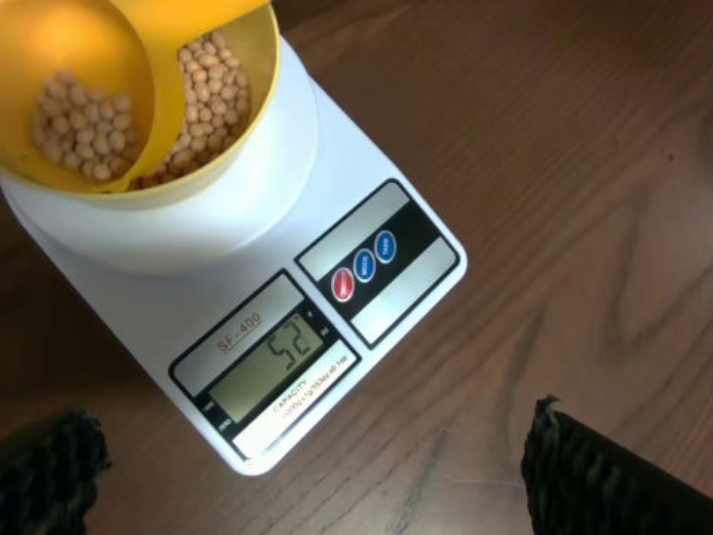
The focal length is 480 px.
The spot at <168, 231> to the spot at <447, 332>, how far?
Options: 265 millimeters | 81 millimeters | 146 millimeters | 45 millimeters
146 millimeters
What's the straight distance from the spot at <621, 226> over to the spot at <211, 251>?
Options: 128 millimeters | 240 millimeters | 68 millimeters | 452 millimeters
240 millimeters
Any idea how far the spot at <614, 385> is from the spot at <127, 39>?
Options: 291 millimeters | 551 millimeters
291 millimeters
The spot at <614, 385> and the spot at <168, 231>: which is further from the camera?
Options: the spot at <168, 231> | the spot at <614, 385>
the spot at <614, 385>
